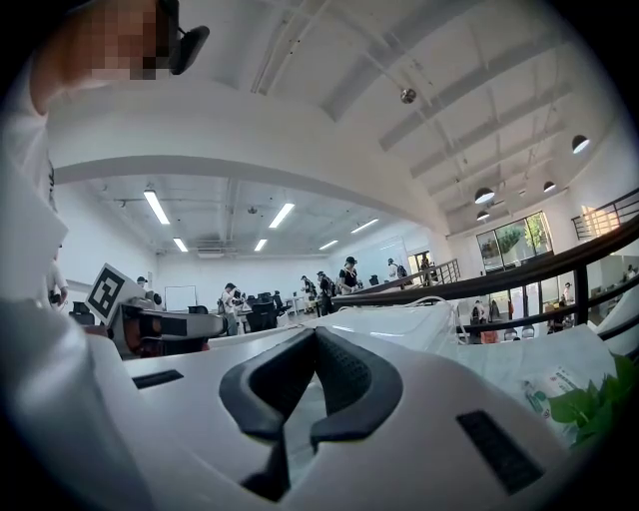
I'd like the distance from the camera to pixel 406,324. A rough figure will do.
0.3 m
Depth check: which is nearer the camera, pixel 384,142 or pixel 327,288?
pixel 384,142
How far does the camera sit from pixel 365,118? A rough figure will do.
2.1 m
